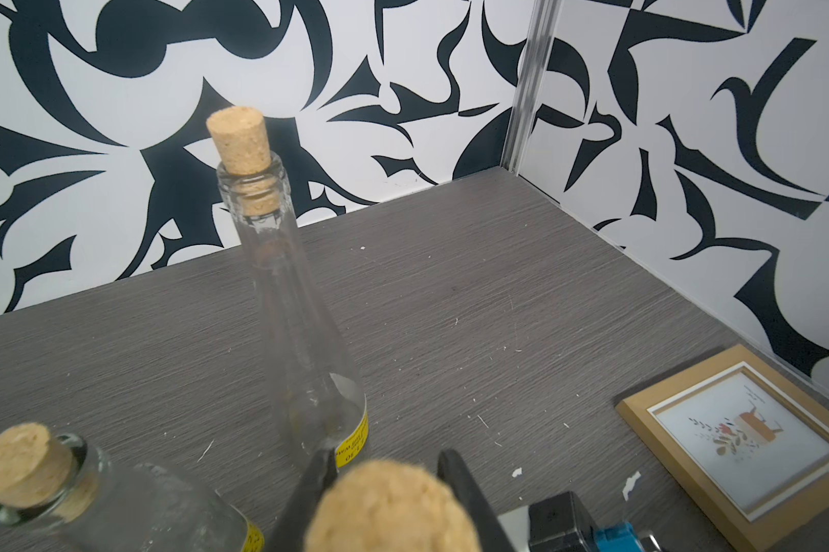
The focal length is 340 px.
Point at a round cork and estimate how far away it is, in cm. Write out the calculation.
Position in the image: (390, 539)
Opposite edges: (309, 528), (474, 528)
Apparent size = 474 - 309 = 165 px
True size ~ 3.1 cm
Depth = focal length * true size / apparent size = 340 * 3.1 / 165 = 6.4 cm
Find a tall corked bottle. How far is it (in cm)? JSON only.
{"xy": [311, 373], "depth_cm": 22.2}
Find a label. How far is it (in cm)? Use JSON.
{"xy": [352, 444], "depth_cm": 27.7}
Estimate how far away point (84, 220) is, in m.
0.512
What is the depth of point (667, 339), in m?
0.466
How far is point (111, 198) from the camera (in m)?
0.512
